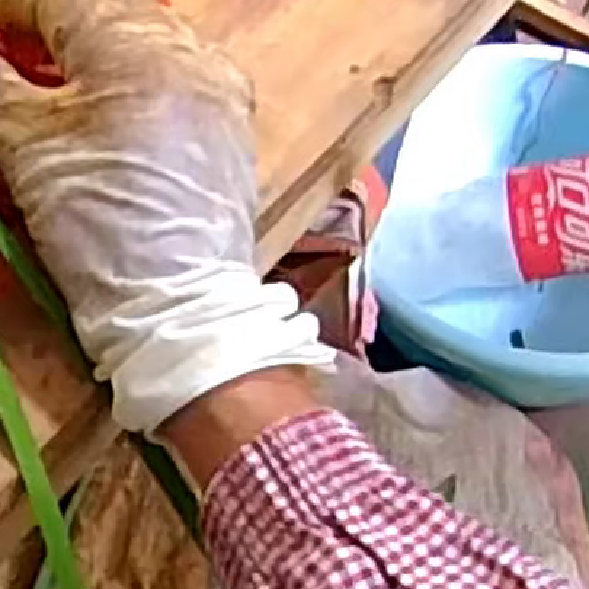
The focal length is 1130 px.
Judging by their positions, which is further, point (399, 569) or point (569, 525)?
point (569, 525)

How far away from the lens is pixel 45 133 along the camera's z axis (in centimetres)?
31.0

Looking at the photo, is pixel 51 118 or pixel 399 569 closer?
pixel 399 569

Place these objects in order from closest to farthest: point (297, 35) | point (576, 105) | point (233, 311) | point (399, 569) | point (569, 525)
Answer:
point (399, 569)
point (233, 311)
point (297, 35)
point (569, 525)
point (576, 105)

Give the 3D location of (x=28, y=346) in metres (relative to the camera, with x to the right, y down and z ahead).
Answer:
(-0.079, 0.016, 0.338)

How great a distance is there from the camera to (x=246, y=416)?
288 millimetres

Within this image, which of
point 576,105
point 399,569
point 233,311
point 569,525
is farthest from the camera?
point 576,105

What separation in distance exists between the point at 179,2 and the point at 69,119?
0.133 metres

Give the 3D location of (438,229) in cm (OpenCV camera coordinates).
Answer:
(11.1, -5.1, 87.1)

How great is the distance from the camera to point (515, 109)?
95.1cm

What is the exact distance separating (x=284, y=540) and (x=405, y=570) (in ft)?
0.099

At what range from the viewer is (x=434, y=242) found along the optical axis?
87.4 cm

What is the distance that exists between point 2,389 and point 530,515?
1.835 ft

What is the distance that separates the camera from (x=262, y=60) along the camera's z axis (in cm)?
40.6

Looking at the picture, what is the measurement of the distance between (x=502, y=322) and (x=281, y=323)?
0.628 m

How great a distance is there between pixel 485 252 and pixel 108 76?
58.7cm

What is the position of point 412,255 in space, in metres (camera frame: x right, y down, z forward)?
(0.092, -0.031, 0.882)

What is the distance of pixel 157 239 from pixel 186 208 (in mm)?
13

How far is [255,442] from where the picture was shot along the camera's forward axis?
282 millimetres

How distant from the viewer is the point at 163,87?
1.015ft

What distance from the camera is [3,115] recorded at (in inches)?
12.42

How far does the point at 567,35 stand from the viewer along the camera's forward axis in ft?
3.592

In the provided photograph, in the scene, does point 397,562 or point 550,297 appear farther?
point 550,297
